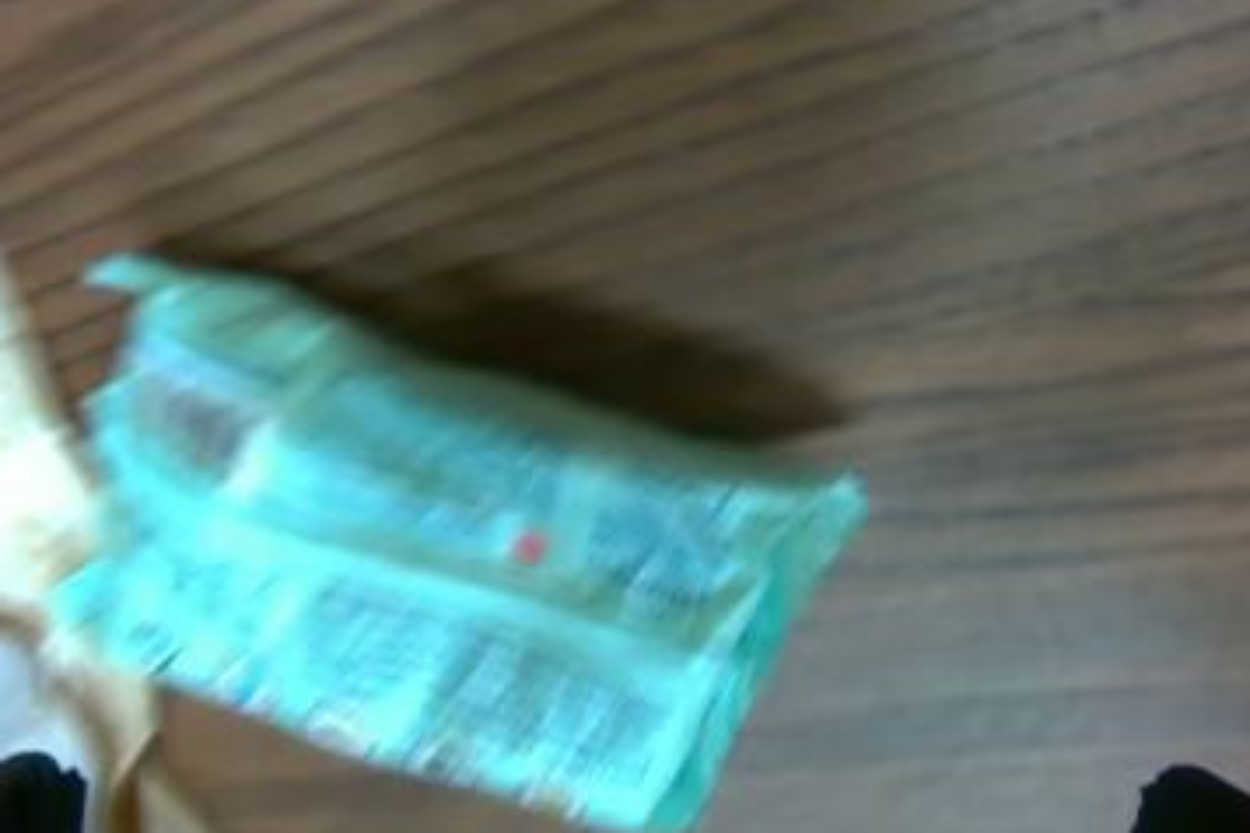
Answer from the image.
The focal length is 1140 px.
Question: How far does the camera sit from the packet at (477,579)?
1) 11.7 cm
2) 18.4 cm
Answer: 2

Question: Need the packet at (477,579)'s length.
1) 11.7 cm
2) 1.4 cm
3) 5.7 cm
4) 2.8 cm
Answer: 1

